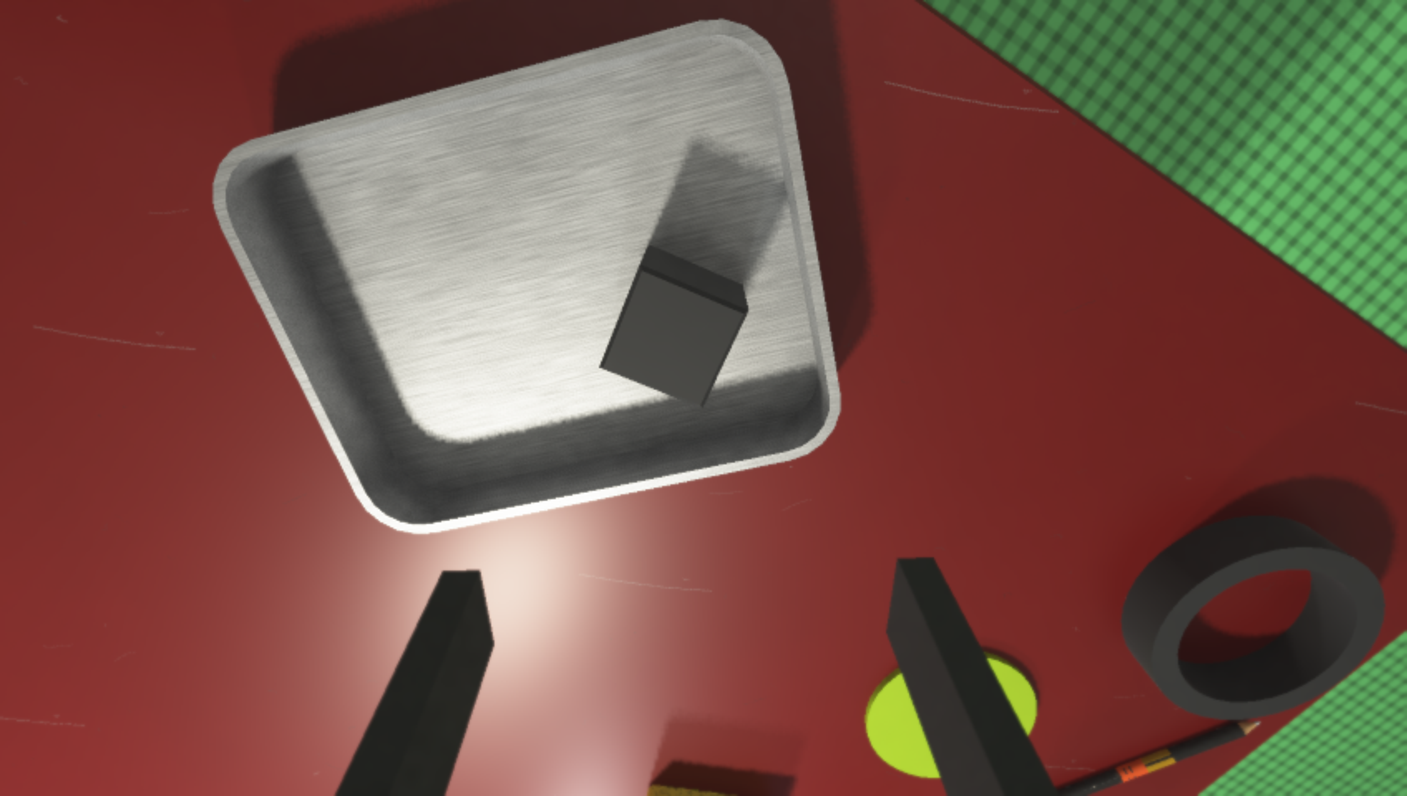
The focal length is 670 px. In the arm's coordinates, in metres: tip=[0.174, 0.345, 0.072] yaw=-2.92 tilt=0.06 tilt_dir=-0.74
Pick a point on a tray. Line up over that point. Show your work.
Tray: at (526, 269)
Where the gripper would land: (696, 402)
Error right in the image: about -0.065 m
Error up in the image: about 0.038 m
Image right, in the arm's axes = (cos(yaw), sin(yaw)) = (cos(-2.92), sin(-2.92)) = (-0.976, -0.220)
Image up, in the arm's axes = (-sin(yaw), cos(yaw)) = (0.220, -0.976)
Move = error right * image right + error up * image up = -0.065 * (-0.976, -0.220) + 0.038 * (0.220, -0.976) = (0.072, -0.023) m
New position = tip + move = (0.174, 0.345) + (0.072, -0.023) = (0.246, 0.322) m
Distance to move = sqrt(0.072^2 + (-0.023)^2) = 0.076 m
Lined up before moving (within 0.02 m)? 0.076 >= 0.02, so no
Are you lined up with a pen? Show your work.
Pen: at (1158, 760)
Where the gripper would land: (696, 402)
Error right in the image: about 0.242 m
Error up in the image: about -0.224 m
Image right, in the arm's axes = (cos(yaw), sin(yaw)) = (cos(-2.92), sin(-2.92)) = (-0.976, -0.220)
Image up, in the arm's axes = (-sin(yaw), cos(yaw)) = (0.220, -0.976)
Move = error right * image right + error up * image up = 0.242 * (-0.976, -0.220) + (-0.224) * (0.220, -0.976) = (-0.285, 0.165) m
New position = tip + move = (0.174, 0.345) + (-0.285, 0.165) = (-0.111, 0.510) m
Distance to move = sqrt((-0.285)^2 + 0.165^2) = 0.329 m
Lined up (within 0.02 m)? 0.329 >= 0.02, so no
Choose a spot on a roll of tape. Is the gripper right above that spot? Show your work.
Roll of tape: at (1280, 664)
Where the gripper would land: (696, 402)
Error right in the image: about 0.277 m
Error up in the image: about -0.152 m
Image right, in the arm's axes = (cos(yaw), sin(yaw)) = (cos(-2.92), sin(-2.92)) = (-0.976, -0.220)
Image up, in the arm's axes = (-sin(yaw), cos(yaw)) = (0.220, -0.976)
Move = error right * image right + error up * image up = 0.277 * (-0.976, -0.220) + (-0.152) * (0.220, -0.976) = (-0.304, 0.087) m
New position = tip + move = (0.174, 0.345) + (-0.304, 0.087) = (-0.130, 0.432) m
Distance to move = sqrt((-0.304)^2 + 0.087^2) = 0.316 m
Lined up (within 0.02 m)? 0.316 >= 0.02, so no
